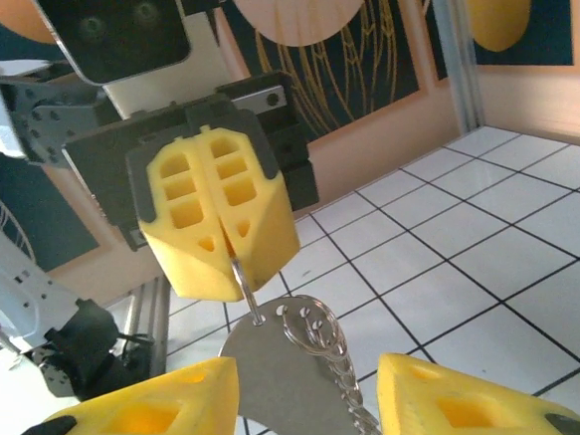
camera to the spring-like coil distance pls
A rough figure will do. 14 centimeters.
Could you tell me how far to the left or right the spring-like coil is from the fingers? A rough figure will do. 1 centimeter to the right.
